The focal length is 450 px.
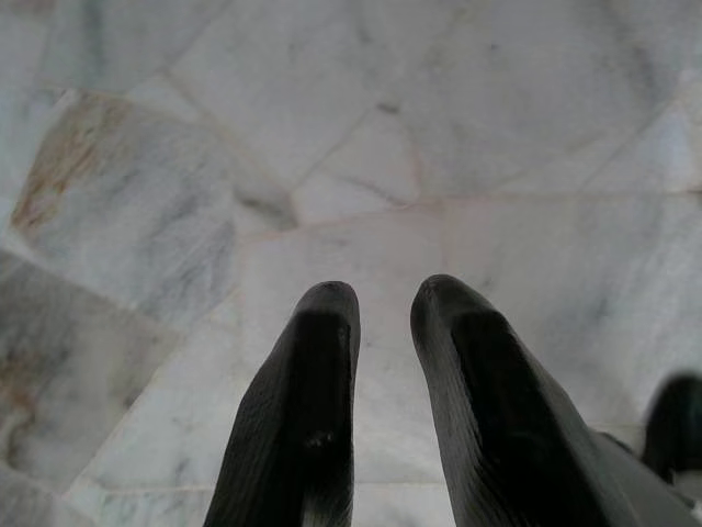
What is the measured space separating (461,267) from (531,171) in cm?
17.6

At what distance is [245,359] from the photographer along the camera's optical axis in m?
0.717

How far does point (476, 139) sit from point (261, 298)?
1.365 ft

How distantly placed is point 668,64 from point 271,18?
643mm

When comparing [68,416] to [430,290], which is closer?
[430,290]

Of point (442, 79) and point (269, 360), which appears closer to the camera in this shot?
point (269, 360)

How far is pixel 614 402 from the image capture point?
24.31 inches

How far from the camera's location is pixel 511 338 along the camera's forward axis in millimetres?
69

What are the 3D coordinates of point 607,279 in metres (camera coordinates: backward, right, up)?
(-0.634, 0.357, -0.021)

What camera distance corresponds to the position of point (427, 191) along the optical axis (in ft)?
2.266

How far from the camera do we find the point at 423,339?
0.091 m

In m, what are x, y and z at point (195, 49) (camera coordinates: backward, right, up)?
(-0.826, -0.295, 0.397)

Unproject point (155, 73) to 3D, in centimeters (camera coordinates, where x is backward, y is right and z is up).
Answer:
(-83.4, -37.3, 35.7)

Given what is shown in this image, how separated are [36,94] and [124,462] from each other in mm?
706

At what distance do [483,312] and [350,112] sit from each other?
0.701 metres

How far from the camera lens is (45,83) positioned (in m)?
0.861

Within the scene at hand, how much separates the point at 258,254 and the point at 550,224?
0.449 m

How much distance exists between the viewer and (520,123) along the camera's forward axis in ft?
2.219

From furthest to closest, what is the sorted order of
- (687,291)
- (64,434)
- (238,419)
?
(64,434)
(687,291)
(238,419)

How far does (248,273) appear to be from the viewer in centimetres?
72.8

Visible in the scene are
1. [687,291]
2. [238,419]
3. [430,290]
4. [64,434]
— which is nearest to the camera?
[238,419]

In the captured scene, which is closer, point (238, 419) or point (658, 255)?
point (238, 419)

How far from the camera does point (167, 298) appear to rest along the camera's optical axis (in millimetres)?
754
